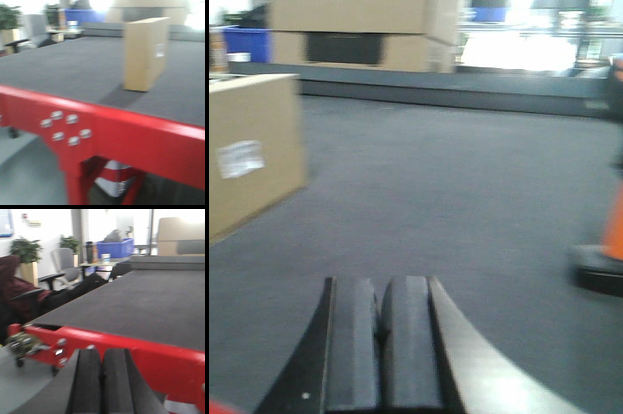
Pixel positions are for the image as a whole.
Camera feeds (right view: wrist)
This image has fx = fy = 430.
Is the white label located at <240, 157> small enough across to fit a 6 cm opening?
Yes.
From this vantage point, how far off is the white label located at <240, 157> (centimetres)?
52.1 cm.
